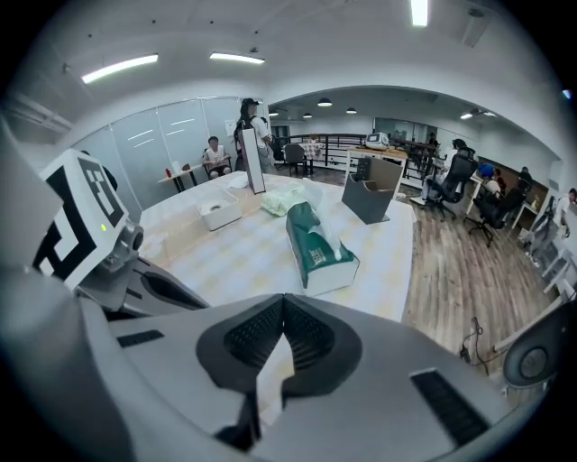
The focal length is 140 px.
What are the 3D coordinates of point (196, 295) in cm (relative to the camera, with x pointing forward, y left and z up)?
(13.2, 10.5, -7.7)

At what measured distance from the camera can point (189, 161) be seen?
2.773 m

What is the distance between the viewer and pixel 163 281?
4.48 inches

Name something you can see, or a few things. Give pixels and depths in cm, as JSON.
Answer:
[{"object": "pack", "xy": [315, 249], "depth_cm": 18.4}, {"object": "holder", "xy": [222, 212], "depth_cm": 38.6}]

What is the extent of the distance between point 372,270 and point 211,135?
4.260 metres

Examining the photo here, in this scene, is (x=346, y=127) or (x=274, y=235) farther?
(x=346, y=127)

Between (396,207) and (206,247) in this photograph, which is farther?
(396,207)

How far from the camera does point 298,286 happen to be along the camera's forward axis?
0.756ft

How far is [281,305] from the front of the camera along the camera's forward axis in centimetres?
9.8

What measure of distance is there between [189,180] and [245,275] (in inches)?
137.28

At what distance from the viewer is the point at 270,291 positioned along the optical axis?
0.227 meters

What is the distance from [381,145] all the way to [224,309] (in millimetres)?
2609

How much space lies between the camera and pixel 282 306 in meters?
0.098

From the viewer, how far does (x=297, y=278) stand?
245 millimetres

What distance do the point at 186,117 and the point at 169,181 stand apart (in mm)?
1609

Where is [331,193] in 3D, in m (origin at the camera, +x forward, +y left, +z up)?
(0.527, -0.180, 0.143)

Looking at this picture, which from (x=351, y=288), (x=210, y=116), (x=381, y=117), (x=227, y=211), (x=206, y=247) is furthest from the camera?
(x=381, y=117)

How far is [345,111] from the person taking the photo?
371.1 cm
